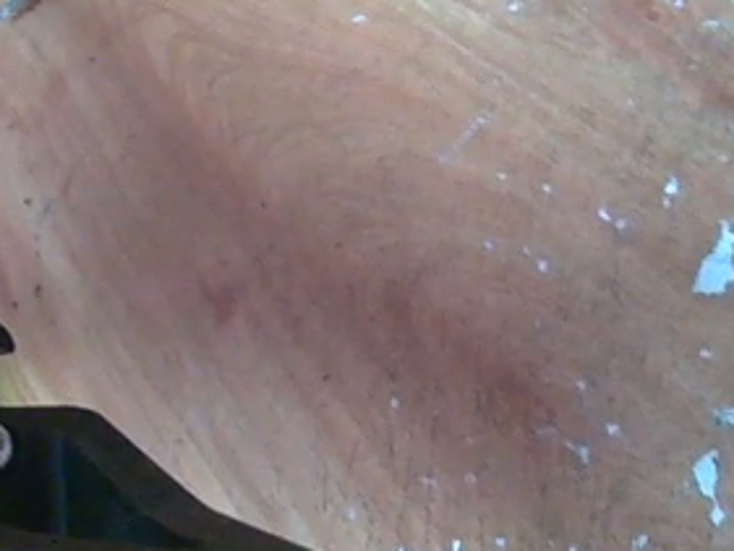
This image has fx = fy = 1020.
- Which is nearer to us in this shot, the surface at (466, 69) or the surface at (118, 322)?
= surface at (466, 69)
- Find the distance between the surface at (701, 116) and the camera. Use cm. Leave out the unit.
= 27.2
- Report the point-to-point distance between the surface at (437, 108) and the surface at (487, 515). Use cm. Leave out the unit.
= 13.1
- camera to the surface at (437, 108) distance pls
Use cm. Leave out the unit.
= 33.0
- i need the depth for the surface at (299, 338)
Use cm. Leave out the unit.
= 33.4
- The surface at (90, 293) — depth, in cm? Leave out the unit.
= 41.8
- How long would a straight line from the surface at (299, 338) to the surface at (118, 322) be, in cm? Leave out the unit.
= 9.9
